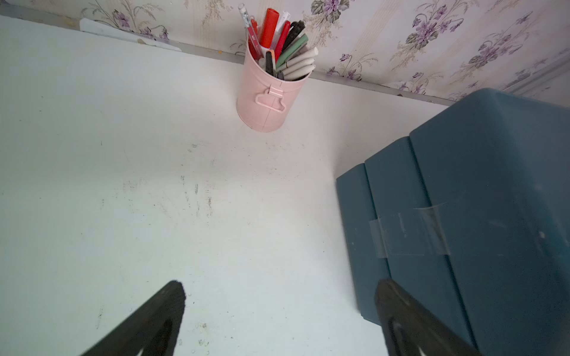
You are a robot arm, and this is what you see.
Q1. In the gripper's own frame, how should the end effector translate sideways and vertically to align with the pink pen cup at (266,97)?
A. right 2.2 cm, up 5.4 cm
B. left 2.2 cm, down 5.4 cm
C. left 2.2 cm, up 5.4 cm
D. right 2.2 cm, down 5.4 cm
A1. C

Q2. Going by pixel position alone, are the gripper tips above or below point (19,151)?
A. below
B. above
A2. A

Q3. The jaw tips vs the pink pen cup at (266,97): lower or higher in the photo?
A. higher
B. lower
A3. B

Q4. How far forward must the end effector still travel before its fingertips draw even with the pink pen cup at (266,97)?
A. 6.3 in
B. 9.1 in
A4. B

